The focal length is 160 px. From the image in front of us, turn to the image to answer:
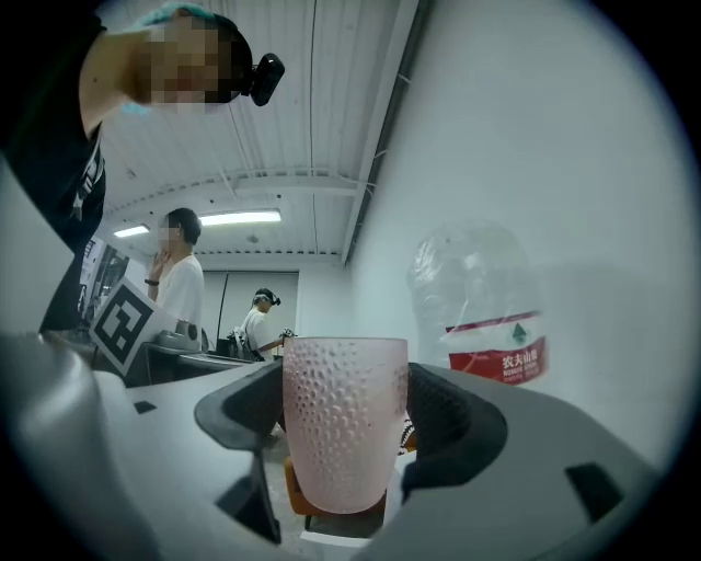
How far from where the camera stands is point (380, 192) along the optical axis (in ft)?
4.74

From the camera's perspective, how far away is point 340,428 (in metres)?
0.08

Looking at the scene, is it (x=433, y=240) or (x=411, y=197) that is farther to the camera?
(x=411, y=197)

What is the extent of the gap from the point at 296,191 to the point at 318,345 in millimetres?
1924

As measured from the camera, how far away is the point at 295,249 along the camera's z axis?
3.06 meters

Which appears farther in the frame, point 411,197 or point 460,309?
point 411,197

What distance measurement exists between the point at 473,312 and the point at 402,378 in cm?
19.8

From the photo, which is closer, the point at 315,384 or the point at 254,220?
the point at 315,384

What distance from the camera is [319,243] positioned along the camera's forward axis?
2902mm

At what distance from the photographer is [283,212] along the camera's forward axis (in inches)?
82.58

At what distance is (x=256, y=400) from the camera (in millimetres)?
69

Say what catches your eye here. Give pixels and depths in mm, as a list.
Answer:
- frosted pink dimpled cup (342, 422): 77 mm

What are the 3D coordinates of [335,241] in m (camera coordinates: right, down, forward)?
(-0.242, -0.742, 2.847)

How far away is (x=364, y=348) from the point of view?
86mm

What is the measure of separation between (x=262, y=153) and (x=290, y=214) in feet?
3.06

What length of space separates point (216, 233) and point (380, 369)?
3.46m

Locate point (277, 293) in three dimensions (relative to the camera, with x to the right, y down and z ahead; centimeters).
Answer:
(-146.7, 19.1, 322.1)

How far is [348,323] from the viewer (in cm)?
276.8
